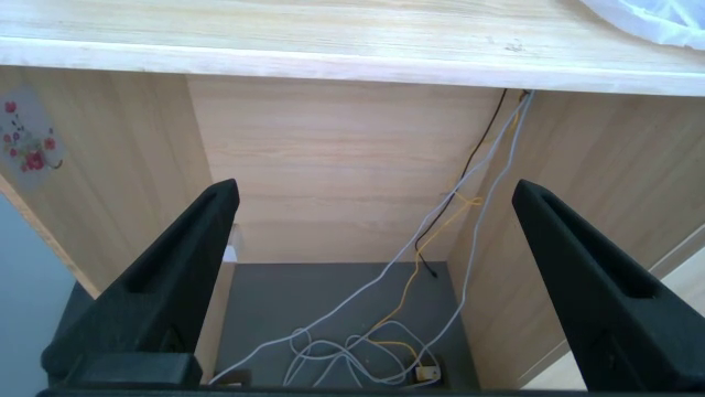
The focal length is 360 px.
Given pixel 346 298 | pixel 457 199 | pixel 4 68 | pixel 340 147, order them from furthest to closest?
pixel 346 298
pixel 457 199
pixel 340 147
pixel 4 68

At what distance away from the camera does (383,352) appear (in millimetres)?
1036

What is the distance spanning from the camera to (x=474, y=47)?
25.7 centimetres

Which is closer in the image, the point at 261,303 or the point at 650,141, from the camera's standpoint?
the point at 650,141

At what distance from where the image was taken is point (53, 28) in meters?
0.226

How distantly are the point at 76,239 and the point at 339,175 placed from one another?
59.2 centimetres

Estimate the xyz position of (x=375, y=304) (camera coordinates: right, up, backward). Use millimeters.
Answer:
(71, -295, -1119)

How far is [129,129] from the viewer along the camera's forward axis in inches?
20.01

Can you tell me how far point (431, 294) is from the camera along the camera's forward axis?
3.795 feet

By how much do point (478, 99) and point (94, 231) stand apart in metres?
0.751

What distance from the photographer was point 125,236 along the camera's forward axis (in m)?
0.534

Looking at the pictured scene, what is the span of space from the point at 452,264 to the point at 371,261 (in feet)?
0.872

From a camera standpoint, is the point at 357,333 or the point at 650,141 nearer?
the point at 650,141

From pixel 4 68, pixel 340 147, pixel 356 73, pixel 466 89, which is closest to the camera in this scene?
pixel 356 73

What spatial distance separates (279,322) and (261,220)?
30.8 cm

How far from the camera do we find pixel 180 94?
673 millimetres

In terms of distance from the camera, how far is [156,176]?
605 millimetres

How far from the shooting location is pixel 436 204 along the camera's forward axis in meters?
1.041

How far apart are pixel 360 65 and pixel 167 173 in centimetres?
53.4

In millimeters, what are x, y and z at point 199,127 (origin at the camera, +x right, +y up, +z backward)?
(-331, 179, -776)

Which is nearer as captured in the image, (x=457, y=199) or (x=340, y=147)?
(x=340, y=147)

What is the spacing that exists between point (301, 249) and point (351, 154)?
1.337 feet

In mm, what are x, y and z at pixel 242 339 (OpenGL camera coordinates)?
(-312, -369, -1027)
